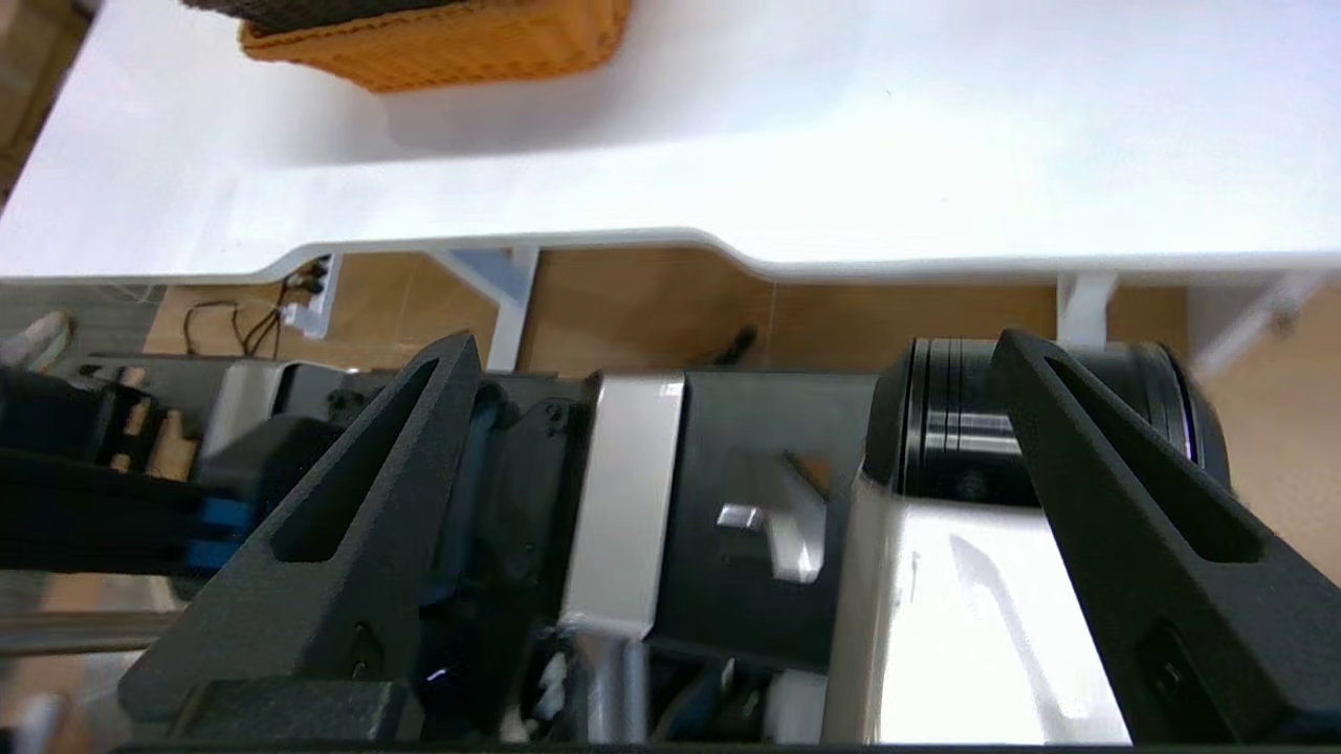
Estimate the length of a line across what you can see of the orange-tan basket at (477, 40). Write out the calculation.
True size ≈ 25.1 cm
Edge pixels: (267, 60), (623, 28)
Size in pixels = √((623 − 267)² + (60 − 28)²) = 357 px
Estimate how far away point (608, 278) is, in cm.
118.1
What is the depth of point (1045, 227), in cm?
32.7
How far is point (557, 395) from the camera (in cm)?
40.1
